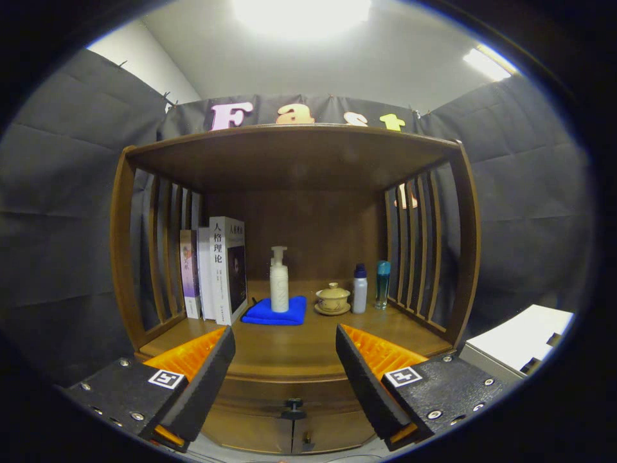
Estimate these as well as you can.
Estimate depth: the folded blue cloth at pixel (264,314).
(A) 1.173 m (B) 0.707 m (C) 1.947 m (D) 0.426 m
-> D
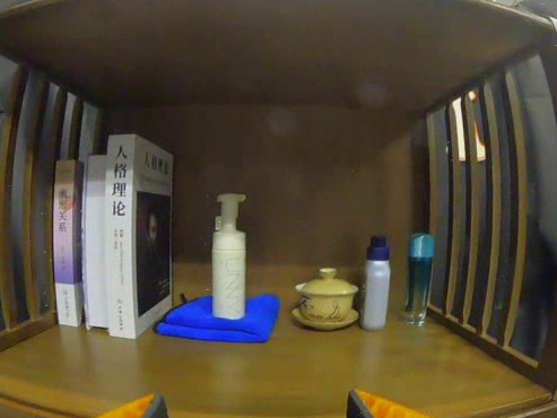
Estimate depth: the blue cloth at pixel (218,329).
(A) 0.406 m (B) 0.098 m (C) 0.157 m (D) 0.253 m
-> A
